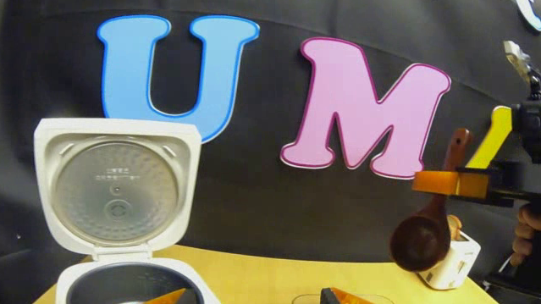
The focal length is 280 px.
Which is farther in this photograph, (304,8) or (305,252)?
(305,252)

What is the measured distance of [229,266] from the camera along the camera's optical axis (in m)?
0.66

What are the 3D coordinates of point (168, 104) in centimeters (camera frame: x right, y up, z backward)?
(-20.4, 11.2, -51.5)

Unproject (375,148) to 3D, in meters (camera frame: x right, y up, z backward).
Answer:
(0.232, 0.012, -0.570)

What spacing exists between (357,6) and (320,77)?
8.01 inches

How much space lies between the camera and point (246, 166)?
1.903 feet

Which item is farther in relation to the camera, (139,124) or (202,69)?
(202,69)

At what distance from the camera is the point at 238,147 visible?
1.848 feet

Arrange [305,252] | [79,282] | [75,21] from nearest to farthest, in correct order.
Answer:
[79,282] < [75,21] < [305,252]

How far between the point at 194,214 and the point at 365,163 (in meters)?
0.43

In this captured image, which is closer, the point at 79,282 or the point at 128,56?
the point at 79,282

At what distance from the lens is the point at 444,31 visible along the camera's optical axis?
0.49 metres

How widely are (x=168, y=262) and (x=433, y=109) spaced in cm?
65.6

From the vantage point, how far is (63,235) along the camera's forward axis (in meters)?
0.31

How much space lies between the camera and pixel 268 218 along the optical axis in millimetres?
640

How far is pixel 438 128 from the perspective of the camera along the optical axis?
0.55m

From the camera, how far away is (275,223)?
64.8cm

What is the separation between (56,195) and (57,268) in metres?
0.58

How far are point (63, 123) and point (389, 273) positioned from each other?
883 millimetres

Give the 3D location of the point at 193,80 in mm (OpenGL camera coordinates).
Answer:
(-150, 163, -503)

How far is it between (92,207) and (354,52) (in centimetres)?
56.0

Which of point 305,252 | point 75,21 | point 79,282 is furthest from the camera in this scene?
point 305,252

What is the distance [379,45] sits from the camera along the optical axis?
497 mm
